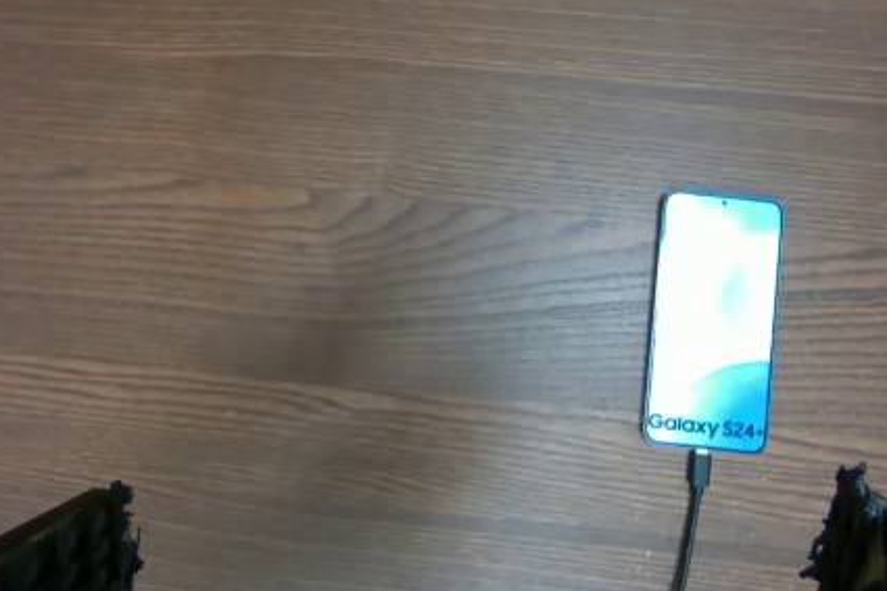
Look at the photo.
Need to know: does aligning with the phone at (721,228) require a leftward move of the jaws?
No
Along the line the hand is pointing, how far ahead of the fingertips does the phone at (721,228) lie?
Ignoring sideways offset, the phone at (721,228) is ahead of the fingertips along the approach axis by 32.5 centimeters.
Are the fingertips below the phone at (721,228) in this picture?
Yes.
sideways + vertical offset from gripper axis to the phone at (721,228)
To center the phone at (721,228) on the tool axis, the gripper moves 16.4 centimeters to the right and 7.9 centimeters down.
